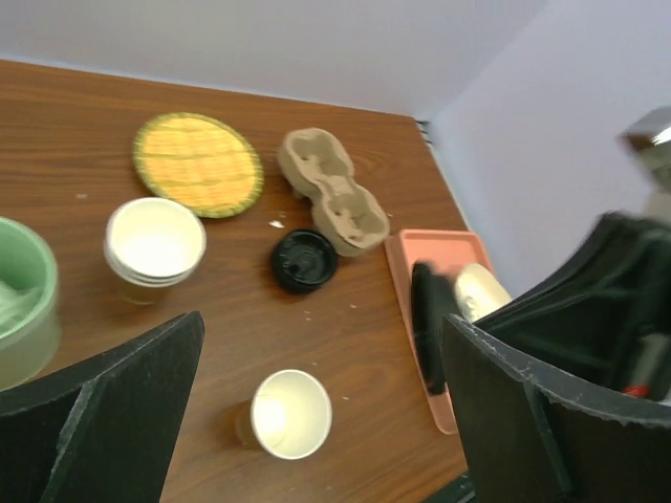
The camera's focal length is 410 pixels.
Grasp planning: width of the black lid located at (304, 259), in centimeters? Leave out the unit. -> 9.5
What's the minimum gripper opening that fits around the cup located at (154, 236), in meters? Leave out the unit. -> 0.095
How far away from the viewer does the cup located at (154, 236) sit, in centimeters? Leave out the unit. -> 40.2
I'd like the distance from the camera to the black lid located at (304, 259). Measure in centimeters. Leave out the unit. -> 58.7
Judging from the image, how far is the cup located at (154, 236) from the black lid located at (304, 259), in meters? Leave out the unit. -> 0.228
